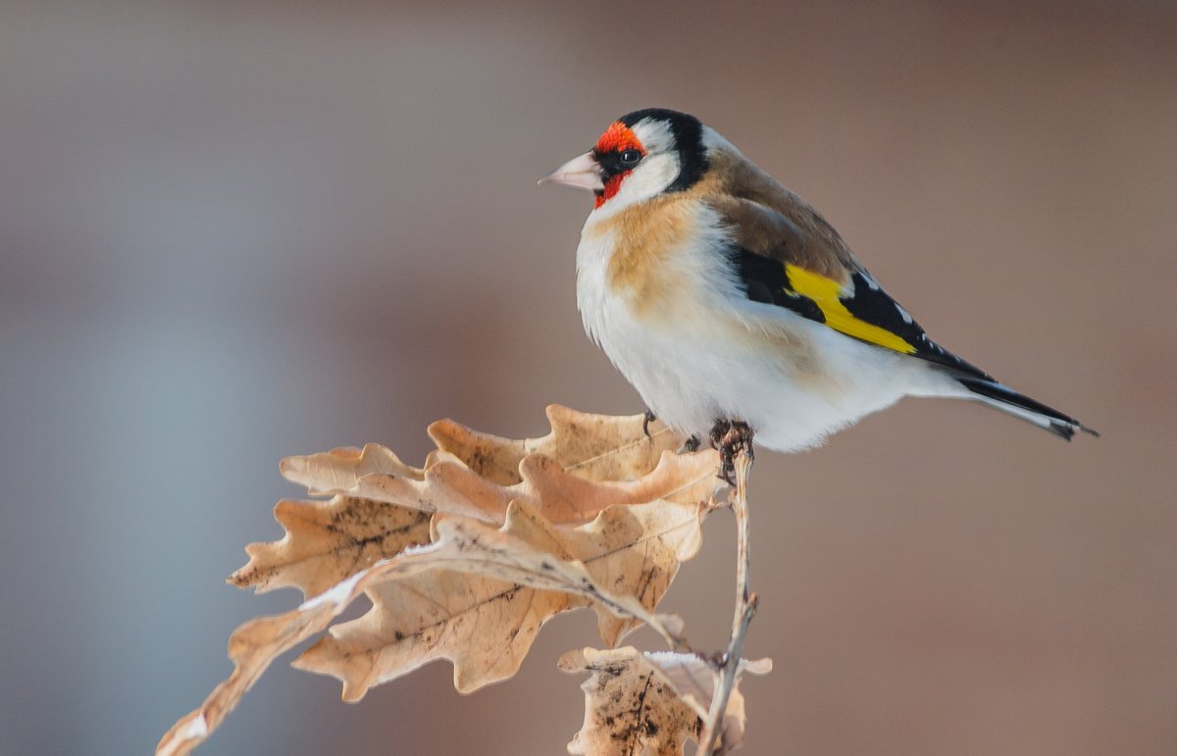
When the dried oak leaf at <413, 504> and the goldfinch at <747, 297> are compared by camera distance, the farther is the goldfinch.
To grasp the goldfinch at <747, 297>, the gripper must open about 2.2 in.
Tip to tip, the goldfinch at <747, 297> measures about 5.2 in.
